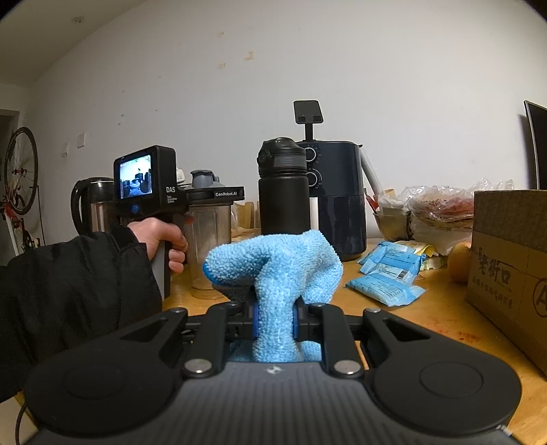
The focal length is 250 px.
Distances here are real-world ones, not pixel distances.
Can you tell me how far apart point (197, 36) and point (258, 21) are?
1.116 feet

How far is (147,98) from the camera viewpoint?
1127 mm

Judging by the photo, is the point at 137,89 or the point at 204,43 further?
the point at 137,89

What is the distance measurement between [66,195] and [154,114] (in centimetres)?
94.1

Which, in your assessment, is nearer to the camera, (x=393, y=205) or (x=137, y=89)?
(x=393, y=205)

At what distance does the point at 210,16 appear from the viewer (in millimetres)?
987

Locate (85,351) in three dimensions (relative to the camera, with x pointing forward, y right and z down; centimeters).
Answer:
(5.0, -5.1, 3.3)

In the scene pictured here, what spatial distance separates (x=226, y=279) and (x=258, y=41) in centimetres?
125.6

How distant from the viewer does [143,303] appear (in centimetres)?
23.0

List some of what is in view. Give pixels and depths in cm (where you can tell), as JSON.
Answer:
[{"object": "fluffy light-blue microfibre cloth", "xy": [274, 271], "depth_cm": 11.1}, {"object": "black sleeve", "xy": [68, 290], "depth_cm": 16.7}, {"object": "steel kettle", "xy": [92, 204], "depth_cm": 67.0}, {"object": "wooden table", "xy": [443, 308], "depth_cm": 29.6}, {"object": "cardboard box", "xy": [510, 271]}]

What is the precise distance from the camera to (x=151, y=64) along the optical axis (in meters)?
1.096

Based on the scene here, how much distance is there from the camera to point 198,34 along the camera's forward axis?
3.338 feet

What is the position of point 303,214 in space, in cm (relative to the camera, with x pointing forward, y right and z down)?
(36.1, 4.5, -2.4)

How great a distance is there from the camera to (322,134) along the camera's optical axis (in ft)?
3.230

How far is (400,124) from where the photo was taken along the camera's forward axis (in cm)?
90.5

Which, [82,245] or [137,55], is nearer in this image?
[82,245]

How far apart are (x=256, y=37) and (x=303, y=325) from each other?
1.305 meters

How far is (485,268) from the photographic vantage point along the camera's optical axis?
0.256m
